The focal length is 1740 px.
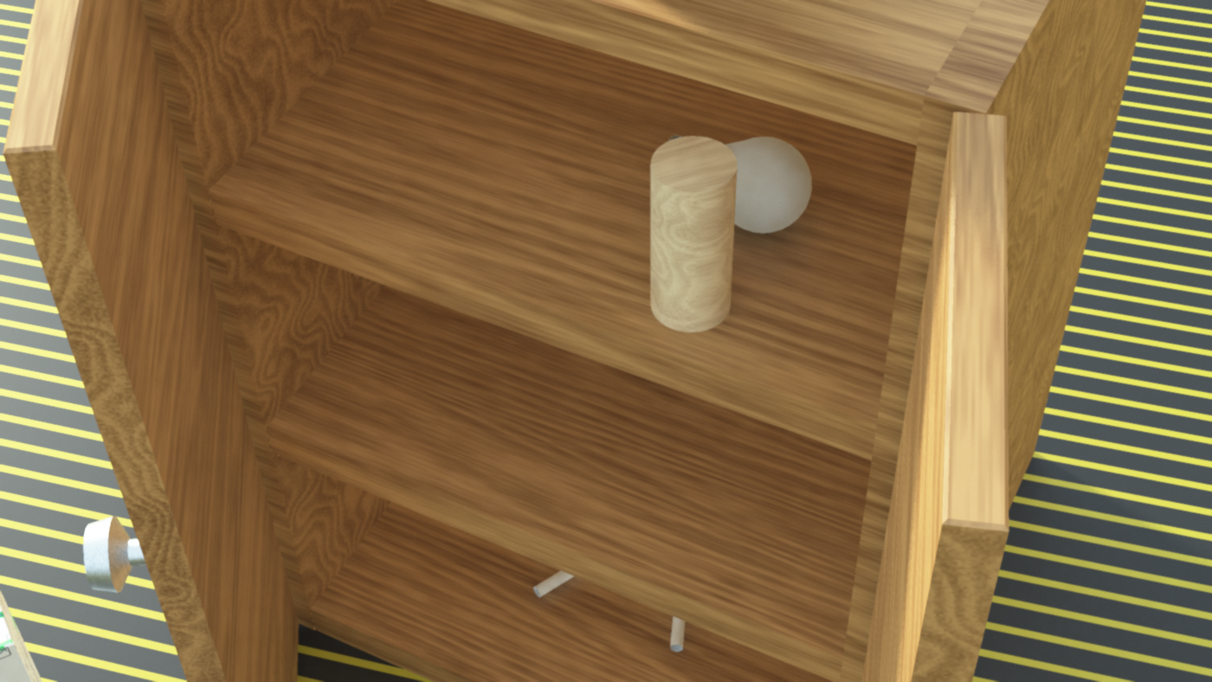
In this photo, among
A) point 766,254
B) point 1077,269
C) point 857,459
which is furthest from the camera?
point 1077,269

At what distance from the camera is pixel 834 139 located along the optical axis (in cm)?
66.8

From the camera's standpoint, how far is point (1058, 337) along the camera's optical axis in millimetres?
849

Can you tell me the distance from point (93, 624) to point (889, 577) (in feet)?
1.56

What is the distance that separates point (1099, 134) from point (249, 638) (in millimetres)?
409

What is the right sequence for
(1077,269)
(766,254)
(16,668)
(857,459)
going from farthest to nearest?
1. (1077,269)
2. (857,459)
3. (16,668)
4. (766,254)

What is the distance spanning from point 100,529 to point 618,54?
26.5 centimetres

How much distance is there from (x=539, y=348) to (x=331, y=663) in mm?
198

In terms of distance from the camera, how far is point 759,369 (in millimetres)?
586

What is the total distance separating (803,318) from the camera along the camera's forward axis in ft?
1.98

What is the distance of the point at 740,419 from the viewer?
75.1cm

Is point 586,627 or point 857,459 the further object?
point 586,627

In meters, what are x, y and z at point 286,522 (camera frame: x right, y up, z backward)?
(-0.147, -0.083, -0.801)

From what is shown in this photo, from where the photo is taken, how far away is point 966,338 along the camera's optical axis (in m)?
0.41

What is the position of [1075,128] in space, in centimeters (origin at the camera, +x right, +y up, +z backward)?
(17.5, 7.9, -64.6)

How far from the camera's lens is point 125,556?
62.7cm

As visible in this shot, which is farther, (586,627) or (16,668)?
(586,627)

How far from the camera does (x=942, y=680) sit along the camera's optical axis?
0.41 meters

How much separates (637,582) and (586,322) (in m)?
0.14

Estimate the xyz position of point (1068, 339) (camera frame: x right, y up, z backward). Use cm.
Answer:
(26.4, 0.1, -99.1)

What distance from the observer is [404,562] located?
0.87 meters

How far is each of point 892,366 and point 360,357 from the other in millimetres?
309
